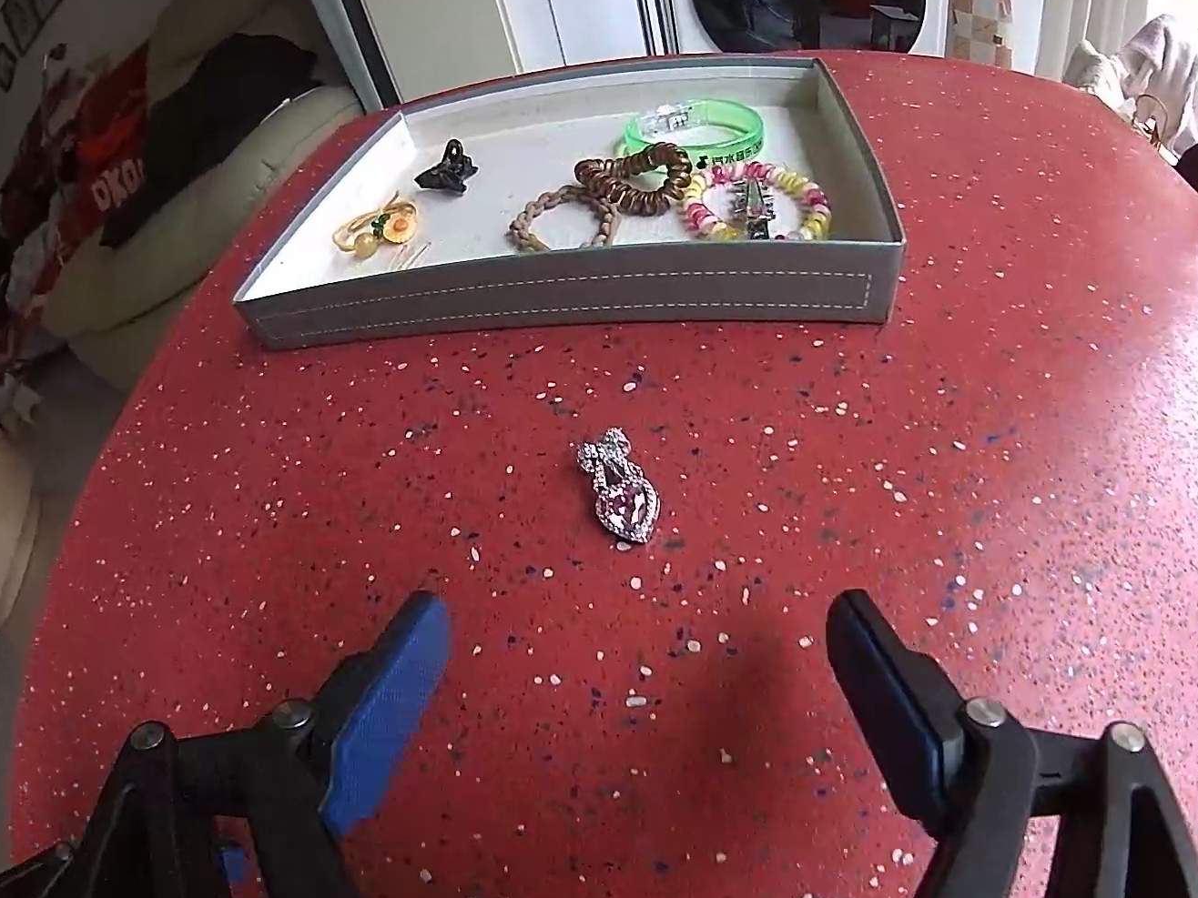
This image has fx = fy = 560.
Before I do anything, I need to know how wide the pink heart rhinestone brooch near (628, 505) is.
1.6 cm
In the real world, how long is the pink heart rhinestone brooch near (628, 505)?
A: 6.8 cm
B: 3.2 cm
B: 3.2 cm
